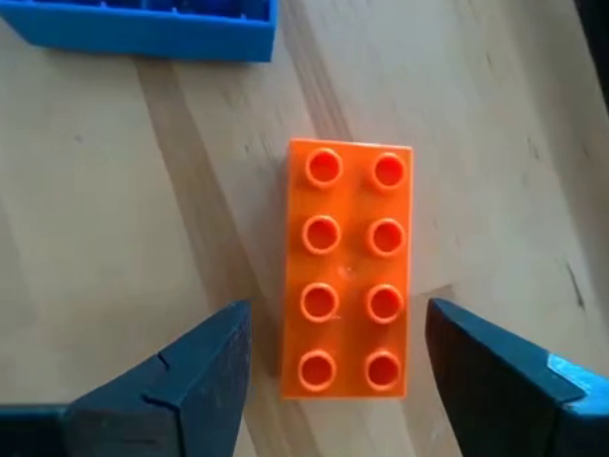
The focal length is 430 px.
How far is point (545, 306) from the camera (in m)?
0.139
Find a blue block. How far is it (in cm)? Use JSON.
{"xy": [134, 27], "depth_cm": 10.6}
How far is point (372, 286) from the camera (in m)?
0.107
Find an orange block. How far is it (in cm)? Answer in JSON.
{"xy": [351, 268], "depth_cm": 10.6}
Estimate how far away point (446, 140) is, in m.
0.136
